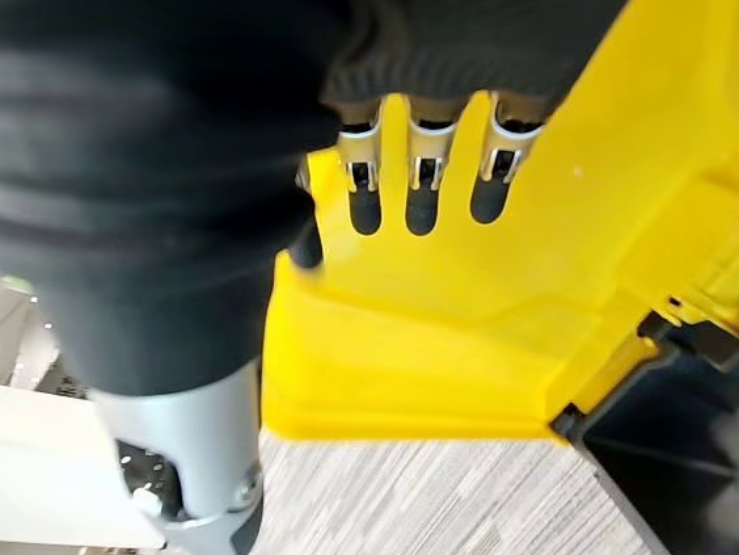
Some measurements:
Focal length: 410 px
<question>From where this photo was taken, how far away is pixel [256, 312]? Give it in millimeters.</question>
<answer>68 mm</answer>
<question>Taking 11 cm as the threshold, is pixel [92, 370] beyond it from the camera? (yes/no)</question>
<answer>no</answer>
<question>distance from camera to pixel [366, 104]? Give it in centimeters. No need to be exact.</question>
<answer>11 cm</answer>
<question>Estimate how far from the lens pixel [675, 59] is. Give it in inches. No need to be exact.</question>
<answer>8 in</answer>
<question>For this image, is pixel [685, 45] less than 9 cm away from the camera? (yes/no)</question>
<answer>no</answer>
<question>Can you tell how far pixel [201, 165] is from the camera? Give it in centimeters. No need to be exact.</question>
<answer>5 cm</answer>
